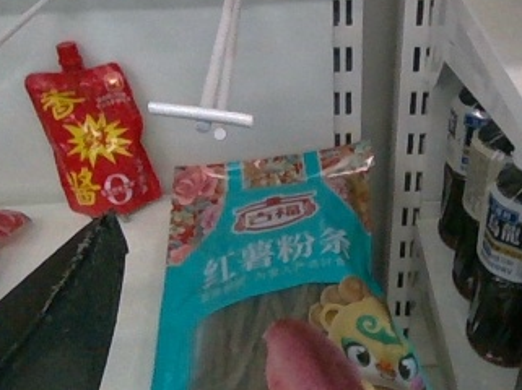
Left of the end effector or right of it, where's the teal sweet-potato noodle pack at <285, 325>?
Left
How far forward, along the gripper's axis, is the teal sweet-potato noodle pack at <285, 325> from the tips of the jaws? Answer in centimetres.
23.6 centimetres
